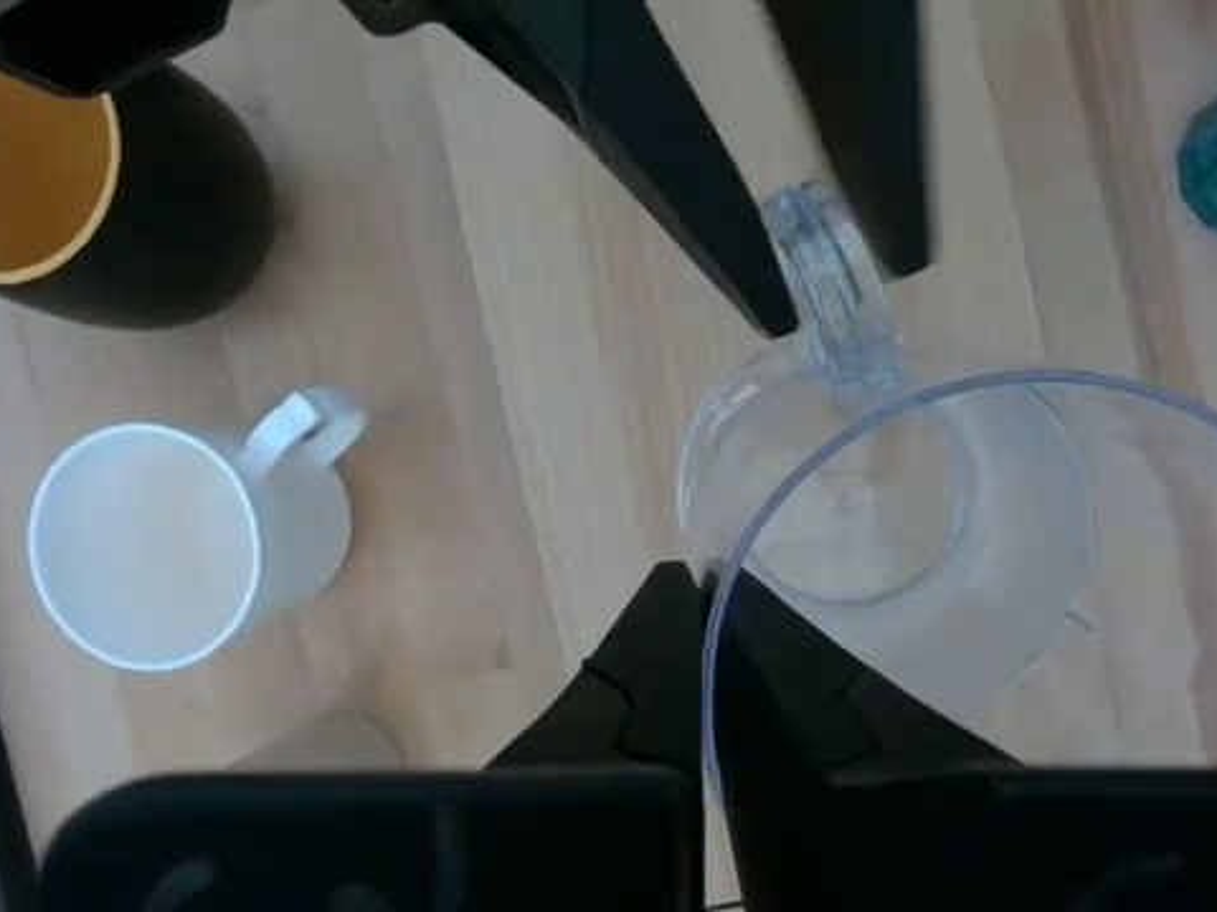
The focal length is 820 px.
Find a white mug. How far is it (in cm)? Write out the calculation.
Location: (166, 535)
Endpoints: (186, 432), (226, 644)
Size in pixels = √((226 - 186)² + (644 - 432)²) = 216 px
Physical size ≈ 7.4 cm
Depth = focal length × physical size / size in pixels = 820 × 7.4 / 216 = 28.1 cm
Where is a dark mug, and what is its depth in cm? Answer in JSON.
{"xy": [64, 178], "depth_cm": 29.3}
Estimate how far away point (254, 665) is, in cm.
38.3
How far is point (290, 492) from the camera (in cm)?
30.8
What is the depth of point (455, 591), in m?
0.371
